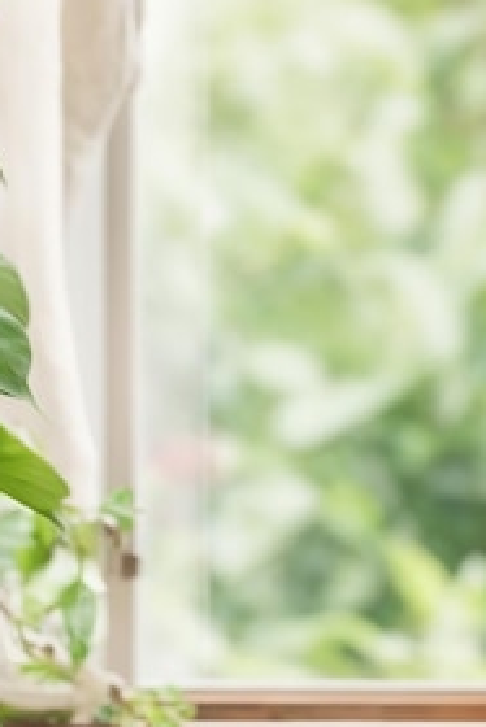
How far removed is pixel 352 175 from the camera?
11.6 ft

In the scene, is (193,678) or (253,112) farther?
(253,112)

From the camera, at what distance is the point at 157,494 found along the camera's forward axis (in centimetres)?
282

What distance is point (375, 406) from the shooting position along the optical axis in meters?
3.49

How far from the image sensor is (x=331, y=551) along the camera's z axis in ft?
11.7

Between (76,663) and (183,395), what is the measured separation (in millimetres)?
902

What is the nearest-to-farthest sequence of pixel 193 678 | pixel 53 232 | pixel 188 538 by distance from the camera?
pixel 53 232
pixel 193 678
pixel 188 538

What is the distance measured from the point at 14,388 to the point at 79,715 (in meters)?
0.42

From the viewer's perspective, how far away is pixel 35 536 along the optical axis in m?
1.32

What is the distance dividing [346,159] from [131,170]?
2.09m

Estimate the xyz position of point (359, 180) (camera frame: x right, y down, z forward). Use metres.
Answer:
(0.24, -0.38, 3.52)

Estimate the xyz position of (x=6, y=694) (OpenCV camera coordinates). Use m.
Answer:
(-0.18, 0.25, 1.27)

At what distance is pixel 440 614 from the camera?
3379mm

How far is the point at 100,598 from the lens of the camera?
56.0 inches

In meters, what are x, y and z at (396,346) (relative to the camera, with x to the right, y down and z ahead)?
(0.32, -0.03, 3.49)

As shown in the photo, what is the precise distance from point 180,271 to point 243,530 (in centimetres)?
62

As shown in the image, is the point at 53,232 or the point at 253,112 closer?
the point at 53,232

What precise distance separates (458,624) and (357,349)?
1.98 feet

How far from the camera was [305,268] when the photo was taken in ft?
11.6

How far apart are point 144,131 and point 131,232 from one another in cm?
11

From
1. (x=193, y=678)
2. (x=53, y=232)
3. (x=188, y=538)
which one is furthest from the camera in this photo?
(x=188, y=538)

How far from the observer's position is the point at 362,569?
138 inches

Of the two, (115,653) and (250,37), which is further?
(250,37)
